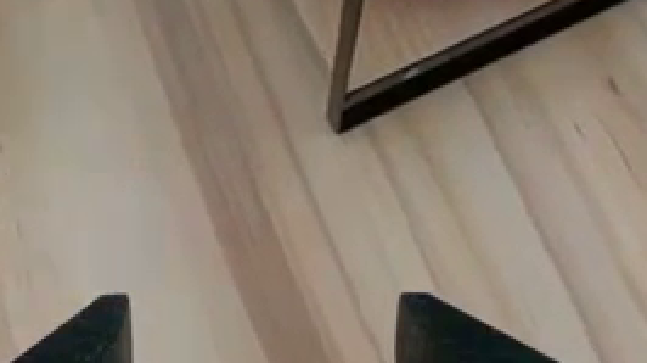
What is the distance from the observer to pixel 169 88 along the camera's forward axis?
0.408 m

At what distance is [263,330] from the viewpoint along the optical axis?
1.237ft

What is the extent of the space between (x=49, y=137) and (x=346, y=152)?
15.4 cm

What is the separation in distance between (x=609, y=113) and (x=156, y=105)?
22.7 cm

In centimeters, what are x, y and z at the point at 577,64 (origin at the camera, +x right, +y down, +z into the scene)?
(12.6, -5.9, 42.3)

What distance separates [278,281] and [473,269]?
93 millimetres

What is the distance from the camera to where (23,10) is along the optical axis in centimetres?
41.6

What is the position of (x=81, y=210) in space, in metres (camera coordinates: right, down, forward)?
(-0.123, 0.015, 0.387)

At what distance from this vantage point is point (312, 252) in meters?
0.389

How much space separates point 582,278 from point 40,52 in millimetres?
297

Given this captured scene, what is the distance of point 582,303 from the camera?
39.0 centimetres

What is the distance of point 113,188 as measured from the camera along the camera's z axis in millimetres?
392

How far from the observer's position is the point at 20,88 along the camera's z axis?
404 mm

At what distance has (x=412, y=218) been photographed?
1.300 feet

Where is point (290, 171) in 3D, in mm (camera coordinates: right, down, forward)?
(-18, -5, 399)

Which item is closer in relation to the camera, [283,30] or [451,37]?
[451,37]

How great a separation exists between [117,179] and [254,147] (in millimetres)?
72

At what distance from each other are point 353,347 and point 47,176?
17.6cm

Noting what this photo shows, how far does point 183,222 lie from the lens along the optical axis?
38.9 cm
